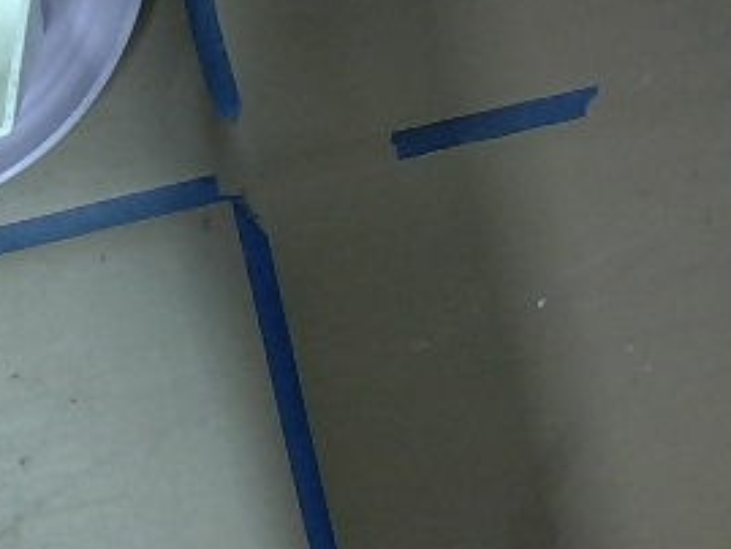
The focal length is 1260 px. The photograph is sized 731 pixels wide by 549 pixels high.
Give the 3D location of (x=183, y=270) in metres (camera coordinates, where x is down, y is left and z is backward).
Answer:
(-0.001, 0.066, -0.451)

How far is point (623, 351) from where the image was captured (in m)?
0.48

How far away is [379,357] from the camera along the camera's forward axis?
468 mm

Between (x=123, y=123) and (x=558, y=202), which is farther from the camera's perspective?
(x=558, y=202)

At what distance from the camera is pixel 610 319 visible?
477mm

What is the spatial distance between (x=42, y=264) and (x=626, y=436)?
0.741ft

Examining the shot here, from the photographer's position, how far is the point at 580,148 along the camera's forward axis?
18.14 inches

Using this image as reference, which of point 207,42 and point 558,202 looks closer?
point 207,42

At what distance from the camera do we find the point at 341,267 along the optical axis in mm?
458

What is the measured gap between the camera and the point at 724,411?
0.49m

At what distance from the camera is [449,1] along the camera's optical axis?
1.451 feet

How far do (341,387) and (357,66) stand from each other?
118 mm

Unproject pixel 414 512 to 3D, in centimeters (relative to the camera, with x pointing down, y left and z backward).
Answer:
(8.9, -1.8, -48.4)

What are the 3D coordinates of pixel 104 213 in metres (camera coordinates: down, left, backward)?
(-0.022, 0.093, -0.442)

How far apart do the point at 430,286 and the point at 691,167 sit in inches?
4.04

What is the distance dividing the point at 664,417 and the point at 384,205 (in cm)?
13.4

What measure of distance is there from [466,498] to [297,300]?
10.0 cm

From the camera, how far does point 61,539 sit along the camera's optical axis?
46.7 centimetres

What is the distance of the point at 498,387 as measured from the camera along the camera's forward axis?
18.78 inches

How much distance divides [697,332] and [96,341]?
0.22m
